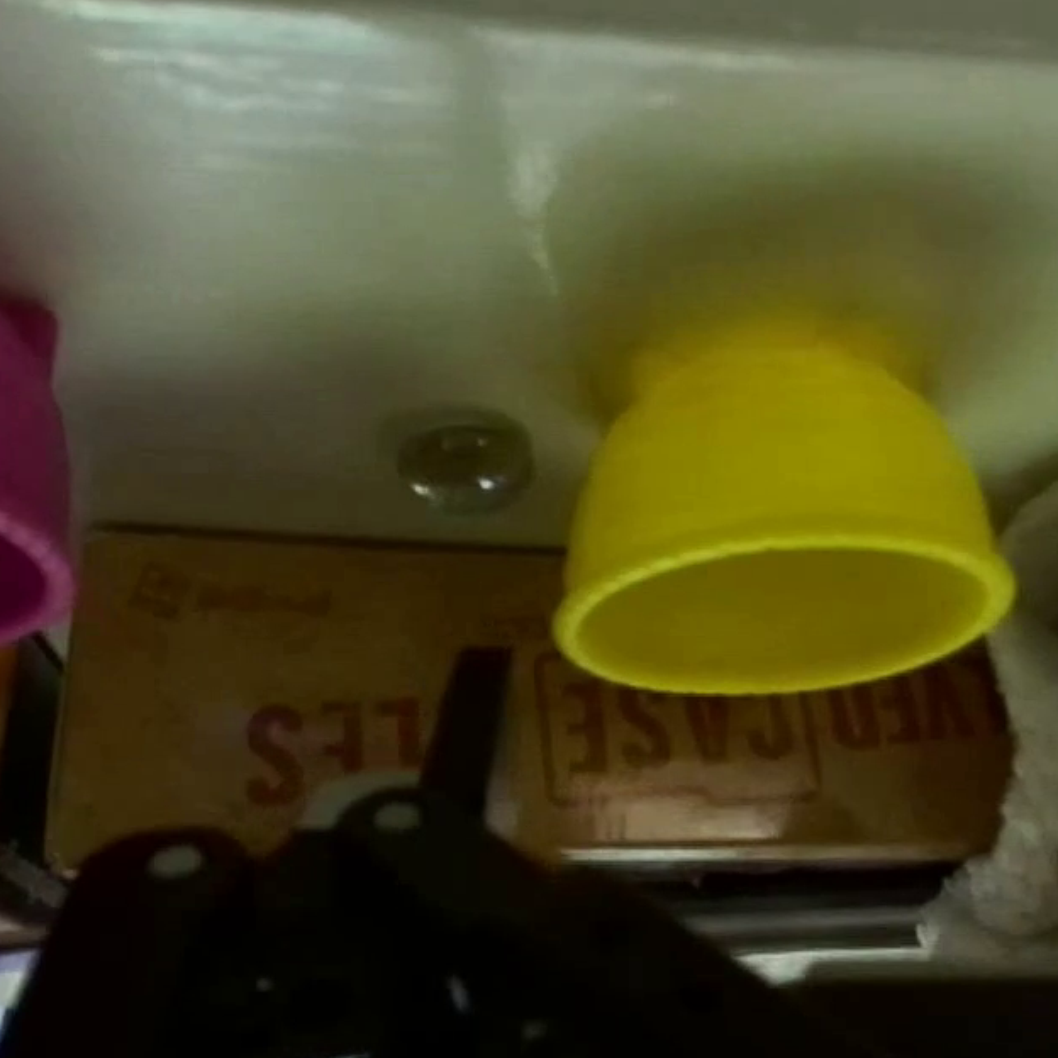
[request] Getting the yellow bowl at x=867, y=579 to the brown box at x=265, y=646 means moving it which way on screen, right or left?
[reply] left
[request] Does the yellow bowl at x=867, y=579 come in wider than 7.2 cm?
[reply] no
